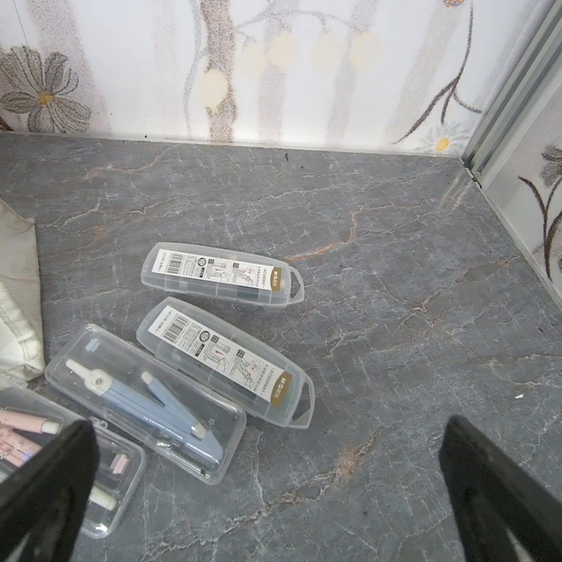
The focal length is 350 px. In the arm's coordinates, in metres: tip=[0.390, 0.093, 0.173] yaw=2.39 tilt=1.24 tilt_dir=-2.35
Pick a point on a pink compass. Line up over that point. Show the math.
Pink compass: at (14, 419)
Spot straight below the gripper: (244, 533)
Offset right in the picture ≈ -0.151 m
Offset up in the picture ≈ 0.049 m
Picture right, in the arm's axes = (cos(yaw), sin(yaw)) = (cos(2.39), sin(2.39)) = (-0.731, 0.683)
Picture up, in the arm's axes = (-sin(yaw), cos(yaw)) = (-0.683, -0.731)
Move = offset right · picture right + offset up · picture up = -0.151 · (-0.731, 0.683) + 0.049 · (-0.683, -0.731) = (0.077, -0.139) m
New position = tip + move = (0.390, 0.093) + (0.077, -0.139) = (0.467, -0.046) m
Length of the move = √(0.077² + (-0.139)²) = 0.159 m
Already lined up (within 0.02 m)? 0.159 ≥ 0.02, so no
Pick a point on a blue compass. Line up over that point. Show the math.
Blue compass: at (144, 400)
Spot straight below the gripper: (244, 533)
Offset right in the picture ≈ -0.075 m
Offset up in the picture ≈ 0.067 m
Picture right, in the arm's axes = (cos(yaw), sin(yaw)) = (cos(2.39), sin(2.39)) = (-0.731, 0.683)
Picture up, in the arm's axes = (-sin(yaw), cos(yaw)) = (-0.683, -0.731)
Move = offset right · picture right + offset up · picture up = -0.075 · (-0.731, 0.683) + 0.067 · (-0.683, -0.731) = (0.009, -0.100) m
New position = tip + move = (0.390, 0.093) + (0.009, -0.100) = (0.399, -0.007) m
Length of the move = √(0.009² + (-0.100)²) = 0.100 m
Already lined up (within 0.02 m)? 0.100 ≥ 0.02, so no
